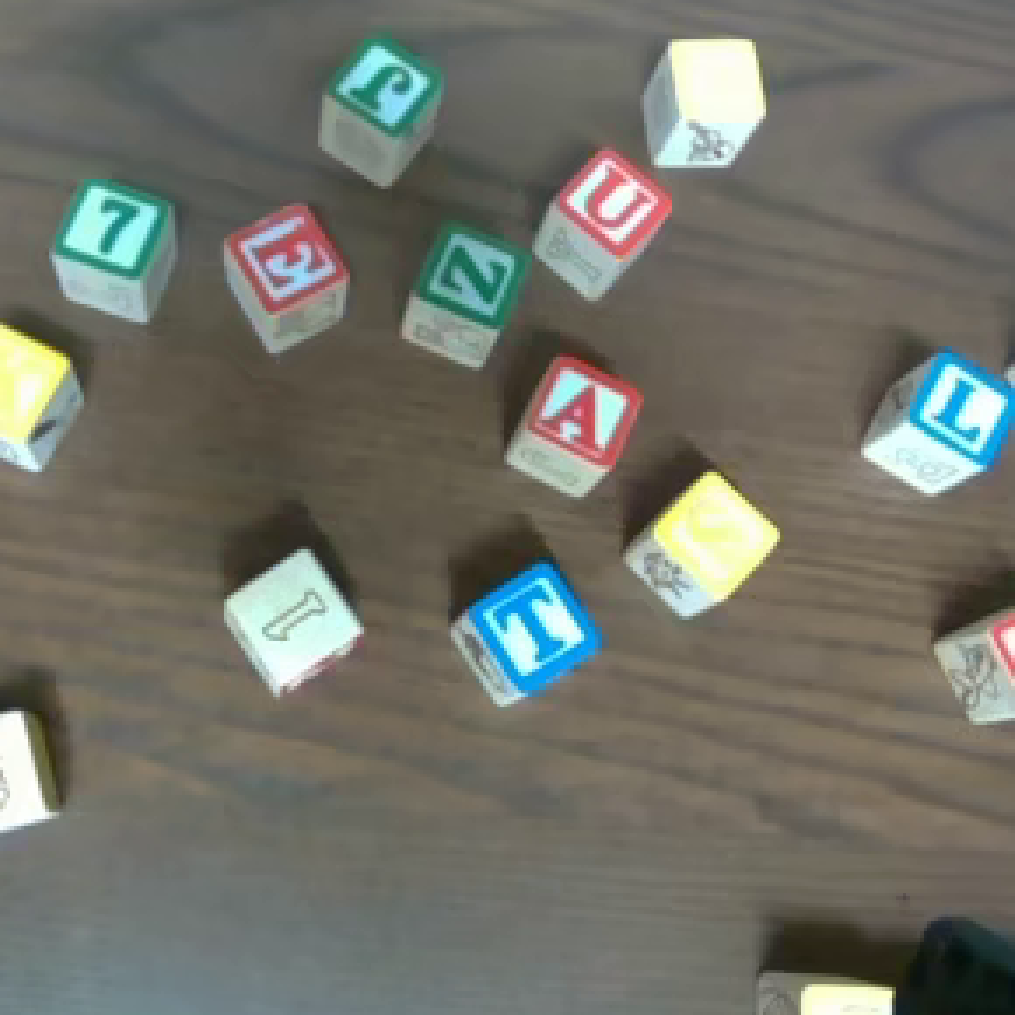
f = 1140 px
If I'm looking through this camera, how far away is the yellow block at (5, 376)?
A) 141.4 cm
B) 16.5 cm
C) 33.8 cm
D) 69.1 cm
-> C
Would you mind estimating how wide the red-edged block at (596, 232) is?
A) 4.2 cm
B) 1.7 cm
C) 2.7 cm
-> A
What distance separates the red-edged block at (596, 232) from the camera?
A) 36.4 cm
B) 68.2 cm
C) 19.4 cm
-> A
